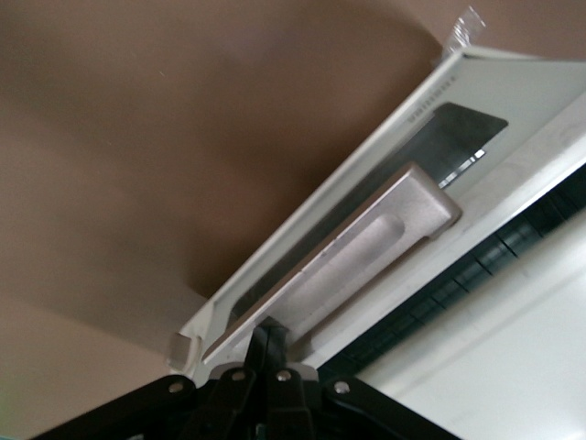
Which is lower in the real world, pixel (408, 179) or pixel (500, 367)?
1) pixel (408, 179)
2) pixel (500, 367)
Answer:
1
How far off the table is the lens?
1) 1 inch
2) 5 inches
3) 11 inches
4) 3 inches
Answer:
3
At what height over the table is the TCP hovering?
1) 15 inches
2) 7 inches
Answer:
2
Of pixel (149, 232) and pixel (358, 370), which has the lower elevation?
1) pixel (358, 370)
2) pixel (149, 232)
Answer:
2
